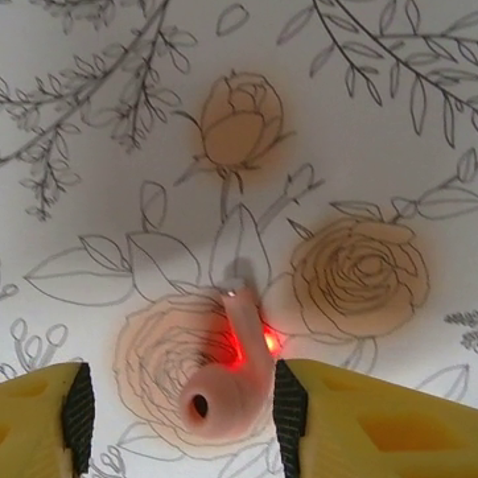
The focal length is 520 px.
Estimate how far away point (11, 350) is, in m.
0.124
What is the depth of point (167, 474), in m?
0.123
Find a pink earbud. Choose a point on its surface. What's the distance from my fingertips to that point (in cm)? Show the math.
Where the fingertips would meet: pixel (184, 384), depth ~ 9.3 cm
Pink earbud: pixel (225, 396), depth ~ 10.8 cm
Ahead = object depth - fingertip depth = 10.8 - 9.3 = 1.5 cm
Right of the fingertips ~ 0.9 cm
Down from the fingertips ~ 0.8 cm
Straight-line distance = sqrt(ahead**2 + right**2 + down**2) = sqrt(1.5**2 + 0.9**2 + 0.8**2) = 1.9 cm
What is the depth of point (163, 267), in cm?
11.2
